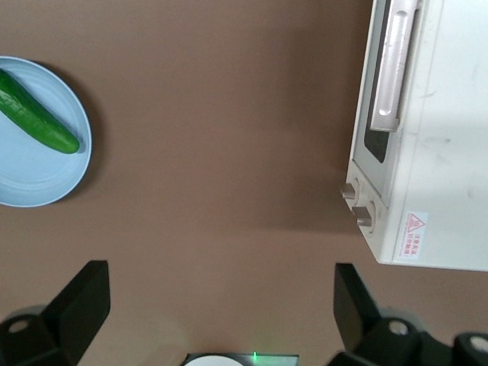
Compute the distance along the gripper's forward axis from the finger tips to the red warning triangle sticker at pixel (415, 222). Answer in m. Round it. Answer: around 0.23 m
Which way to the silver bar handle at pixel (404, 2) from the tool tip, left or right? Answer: right
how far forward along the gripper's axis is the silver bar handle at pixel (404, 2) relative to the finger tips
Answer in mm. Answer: around 217 mm
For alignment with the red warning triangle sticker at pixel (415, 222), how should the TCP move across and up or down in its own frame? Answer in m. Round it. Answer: right 0.17 m, down 0.07 m
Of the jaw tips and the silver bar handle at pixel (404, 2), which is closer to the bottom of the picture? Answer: the jaw tips
